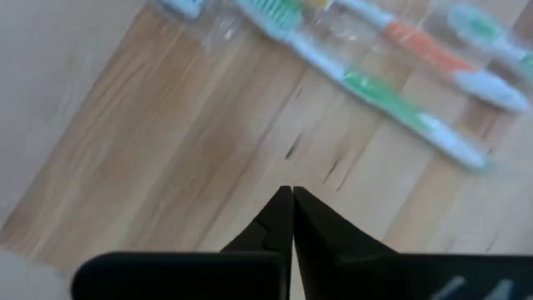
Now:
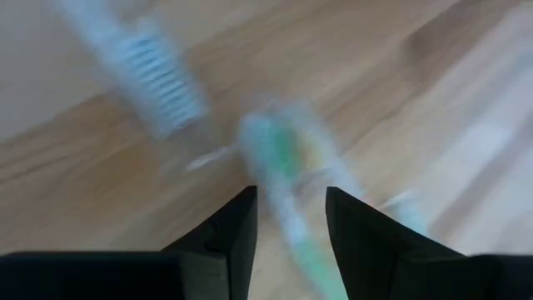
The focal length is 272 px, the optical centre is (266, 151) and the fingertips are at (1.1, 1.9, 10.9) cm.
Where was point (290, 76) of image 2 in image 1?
out of view
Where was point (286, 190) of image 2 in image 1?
[297, 30]
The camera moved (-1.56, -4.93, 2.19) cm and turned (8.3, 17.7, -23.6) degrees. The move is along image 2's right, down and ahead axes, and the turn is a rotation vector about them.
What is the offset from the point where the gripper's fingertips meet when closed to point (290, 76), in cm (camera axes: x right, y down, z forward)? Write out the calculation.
In image 1: out of view, so can't triangulate
Depth ≈ 11.6 cm
Right of the camera = (x − centre x) × depth ÷ focal length = (290 − 266) × 11.6 ÷ 272 = 1.0 cm
Down from the camera = (y − centre y) × depth ÷ focal length = (76 − 151) × 11.6 ÷ 272 = -3.2 cm
From the fingertips = (right, down, depth) − fingertips = (1.0, -3.2, 11.6) − (1.1, 1.9, 10.9) = (-0.1, -5.1, 0.7) cm
Between the fingers? no
